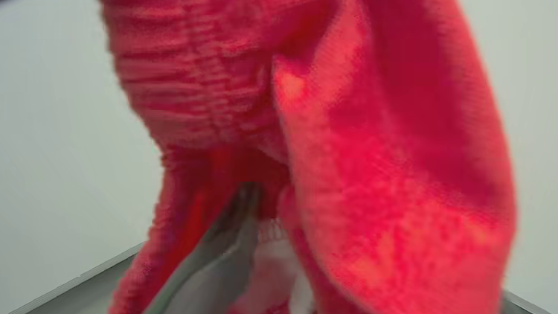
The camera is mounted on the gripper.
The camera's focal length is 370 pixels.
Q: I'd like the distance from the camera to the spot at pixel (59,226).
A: 596 millimetres
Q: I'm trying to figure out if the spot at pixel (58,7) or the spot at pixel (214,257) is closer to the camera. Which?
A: the spot at pixel (214,257)
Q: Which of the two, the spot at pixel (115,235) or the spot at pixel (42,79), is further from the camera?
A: the spot at pixel (115,235)
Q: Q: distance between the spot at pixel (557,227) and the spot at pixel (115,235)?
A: 736 millimetres
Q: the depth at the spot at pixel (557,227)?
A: 514 millimetres
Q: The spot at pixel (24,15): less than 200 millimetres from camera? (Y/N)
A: N
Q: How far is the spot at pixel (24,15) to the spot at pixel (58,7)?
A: 39 millimetres
